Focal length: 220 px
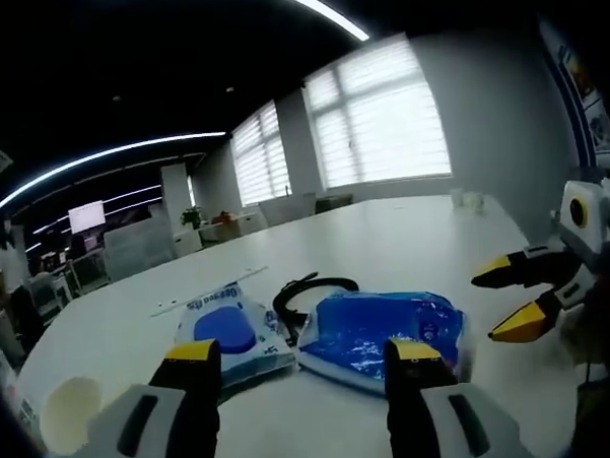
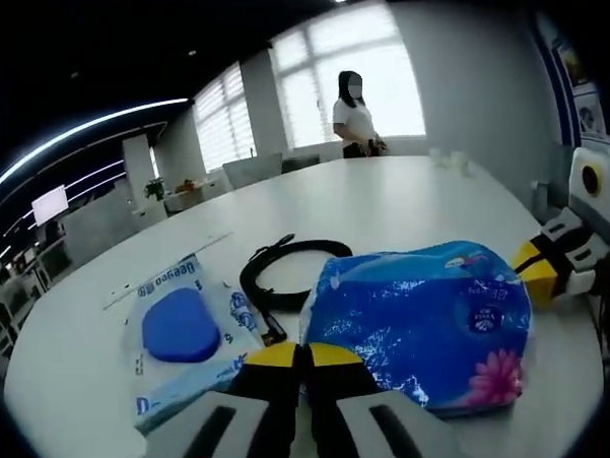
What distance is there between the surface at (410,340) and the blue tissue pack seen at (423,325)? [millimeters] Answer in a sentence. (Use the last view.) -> The distance is about 11 millimetres.
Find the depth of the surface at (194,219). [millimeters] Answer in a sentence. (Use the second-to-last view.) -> It's roughly 3112 millimetres from the lens.
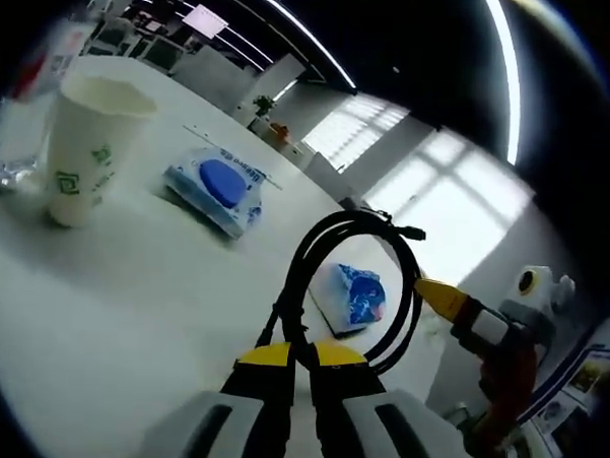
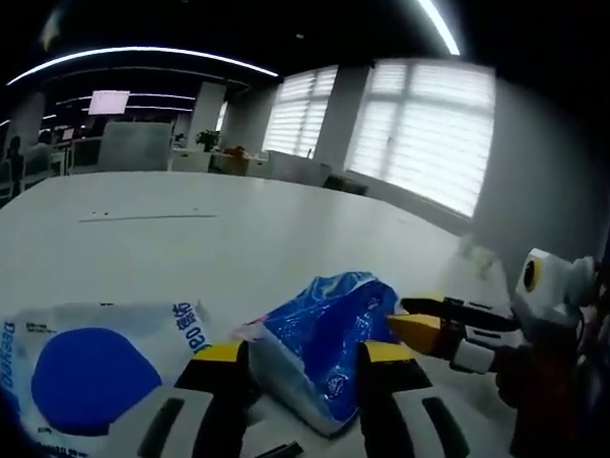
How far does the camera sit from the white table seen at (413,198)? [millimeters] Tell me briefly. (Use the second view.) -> About 396 millimetres.
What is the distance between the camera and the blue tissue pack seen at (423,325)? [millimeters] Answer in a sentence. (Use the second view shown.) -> Its depth is about 90 millimetres.
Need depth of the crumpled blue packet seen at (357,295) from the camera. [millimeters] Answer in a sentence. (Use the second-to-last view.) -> It's 261 millimetres away.
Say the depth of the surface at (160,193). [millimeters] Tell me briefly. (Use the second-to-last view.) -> Depth: 172 millimetres.
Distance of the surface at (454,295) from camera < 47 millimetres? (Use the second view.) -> no
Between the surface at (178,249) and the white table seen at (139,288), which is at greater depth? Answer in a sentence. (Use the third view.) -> My answer is the surface at (178,249).
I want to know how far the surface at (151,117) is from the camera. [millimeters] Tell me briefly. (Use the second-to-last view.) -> Looks like 256 millimetres.
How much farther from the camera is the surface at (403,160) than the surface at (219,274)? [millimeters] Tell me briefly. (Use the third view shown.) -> 2424 millimetres, approximately.
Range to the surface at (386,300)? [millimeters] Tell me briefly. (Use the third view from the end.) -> Approximately 99 millimetres.
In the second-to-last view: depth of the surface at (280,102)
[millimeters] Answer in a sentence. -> I'd estimate 5467 millimetres.
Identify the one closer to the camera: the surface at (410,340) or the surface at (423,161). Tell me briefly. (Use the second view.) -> Closer: the surface at (410,340)
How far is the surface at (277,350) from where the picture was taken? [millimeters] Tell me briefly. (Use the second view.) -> 93 millimetres from the camera.
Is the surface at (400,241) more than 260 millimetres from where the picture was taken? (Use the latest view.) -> yes
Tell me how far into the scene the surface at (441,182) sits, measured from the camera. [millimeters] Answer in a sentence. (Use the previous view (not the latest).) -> It's about 2143 millimetres away.
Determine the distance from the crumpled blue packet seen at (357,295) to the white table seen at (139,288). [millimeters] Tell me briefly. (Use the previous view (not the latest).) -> 239 millimetres
